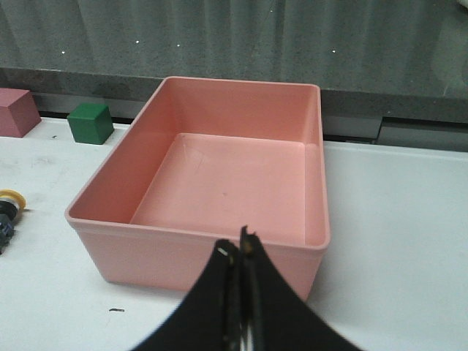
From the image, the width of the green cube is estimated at 6.4 cm.
